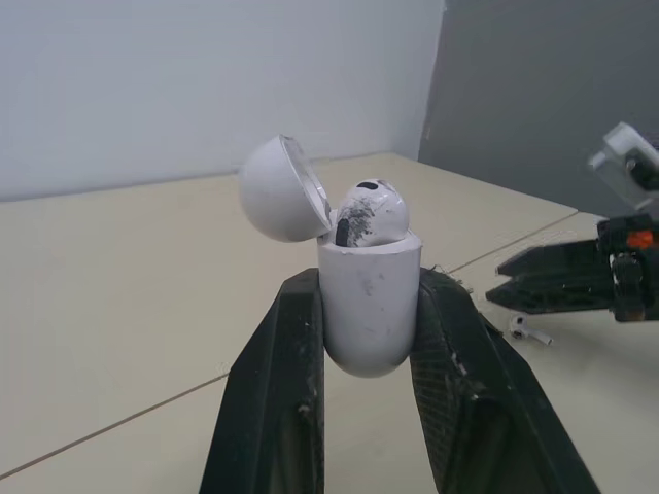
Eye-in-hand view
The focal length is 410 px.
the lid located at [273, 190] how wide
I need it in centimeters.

1.5 centimeters

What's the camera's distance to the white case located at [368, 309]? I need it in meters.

0.073 meters

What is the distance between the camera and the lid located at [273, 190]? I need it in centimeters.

6.9 centimeters

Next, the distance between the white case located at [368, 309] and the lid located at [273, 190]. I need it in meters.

0.027 meters

